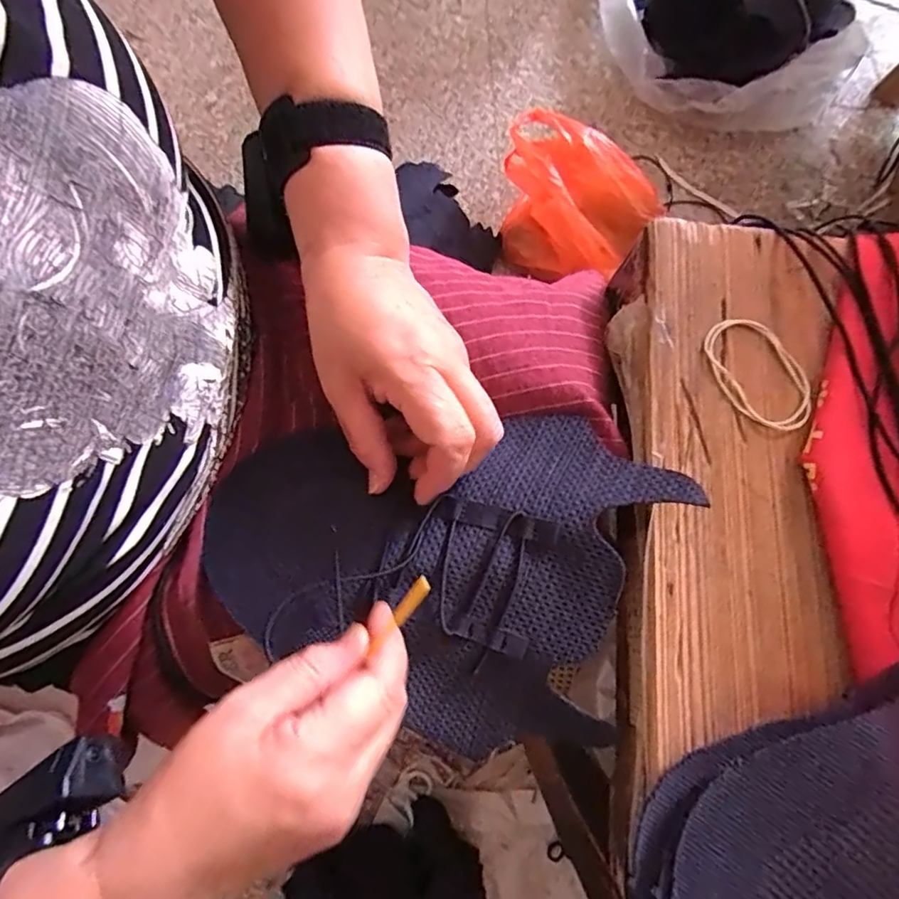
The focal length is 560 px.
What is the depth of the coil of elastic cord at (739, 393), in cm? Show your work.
Edges: (716, 323), (799, 429)
Physical size: about 7.7 cm
Size in pixels = sqrt((799 - 716)^2 + (429 - 323)^2) = 135 px
Depth = focal length * physical size / size in pixels = 560 * 7.7 / 135 = 31.9 cm
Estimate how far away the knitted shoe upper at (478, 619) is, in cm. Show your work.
Edges: (210, 504), (707, 504)
Physical size: about 27.2 cm
Size in pixels = 707 - 210 = 497 px
Depth = focal length * physical size / size in pixels = 560 * 27.2 / 497 = 30.6 cm
